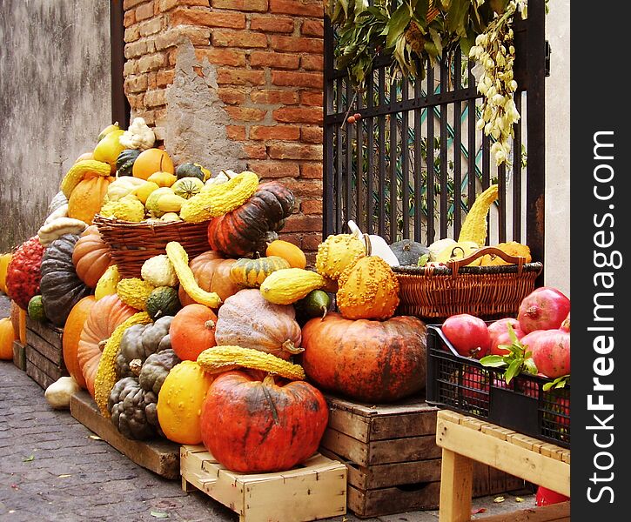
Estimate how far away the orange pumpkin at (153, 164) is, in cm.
558.2
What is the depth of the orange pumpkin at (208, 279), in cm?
457.8
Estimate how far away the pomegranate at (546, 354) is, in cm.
237.5
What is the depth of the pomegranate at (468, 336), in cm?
281.2
